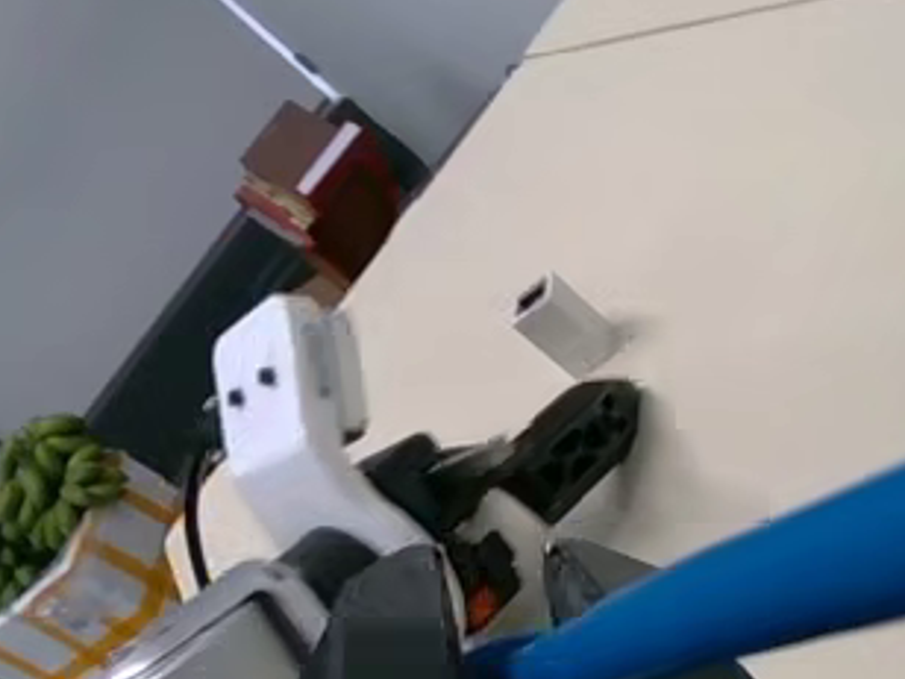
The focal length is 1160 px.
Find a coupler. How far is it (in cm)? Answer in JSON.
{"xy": [562, 318], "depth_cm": 43.7}
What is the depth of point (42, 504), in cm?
143.3
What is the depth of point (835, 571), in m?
0.051
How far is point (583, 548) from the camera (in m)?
0.097
